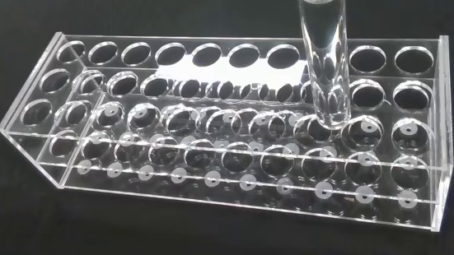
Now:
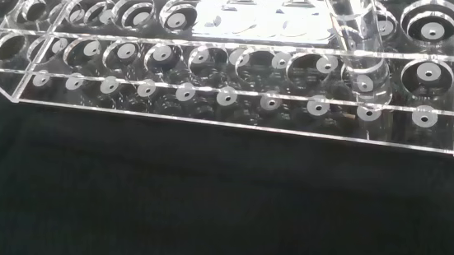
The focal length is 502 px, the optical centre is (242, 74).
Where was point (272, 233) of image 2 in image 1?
out of view
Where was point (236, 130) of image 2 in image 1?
[257, 212]
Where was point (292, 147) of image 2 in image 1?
[304, 226]
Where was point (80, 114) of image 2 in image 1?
[118, 198]
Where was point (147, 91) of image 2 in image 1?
[179, 178]
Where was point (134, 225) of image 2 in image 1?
out of view
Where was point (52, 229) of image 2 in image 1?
out of view
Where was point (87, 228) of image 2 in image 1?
out of view
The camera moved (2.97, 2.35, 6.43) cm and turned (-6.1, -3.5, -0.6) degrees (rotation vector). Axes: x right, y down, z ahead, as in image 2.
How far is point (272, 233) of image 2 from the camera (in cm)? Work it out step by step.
Match in image 1: out of view, so can't triangulate
Depth by eye ≈ 21.3 cm
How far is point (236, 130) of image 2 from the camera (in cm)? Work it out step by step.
Match in image 1: (257, 212)
Lens distortion: small
Corrected for the turn = (257, 212) rotated by (6.1, 3.5, 0.6) degrees = (286, 157)
Parallax in x = 286 − 236 = 50 px
Pixels from centre = 286 − 242 = 44 px
Depth = (focal length × move right − pixels from centre × move ahead) / parallax = (502 × 2.97 − 44 × 6.43) / 50 = (1490.94 − 282.92) / 50 = 1208.02 / 50 = 24.2 cm
